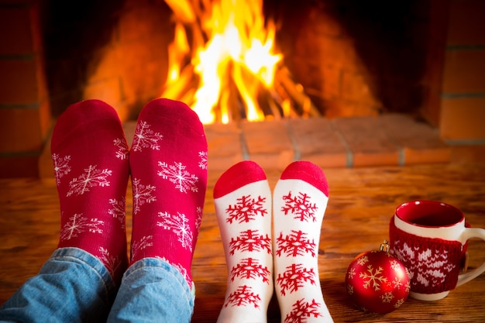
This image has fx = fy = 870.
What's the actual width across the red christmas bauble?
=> 8.2 cm.
